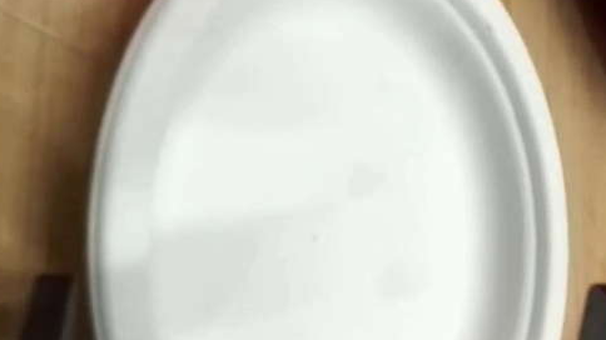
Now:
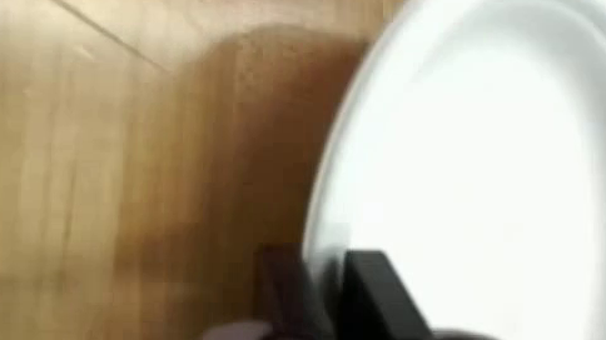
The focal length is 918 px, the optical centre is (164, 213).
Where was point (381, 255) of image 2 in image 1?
moved
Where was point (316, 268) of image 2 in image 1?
moved
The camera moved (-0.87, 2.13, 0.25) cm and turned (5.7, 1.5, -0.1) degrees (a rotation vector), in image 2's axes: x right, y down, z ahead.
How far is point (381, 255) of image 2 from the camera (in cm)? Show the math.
In image 1: it moved, so can't triangulate
Estimated depth ~ 16.3 cm
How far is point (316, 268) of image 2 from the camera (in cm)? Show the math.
In image 1: it moved, so can't triangulate
Estimated depth ~ 16.2 cm
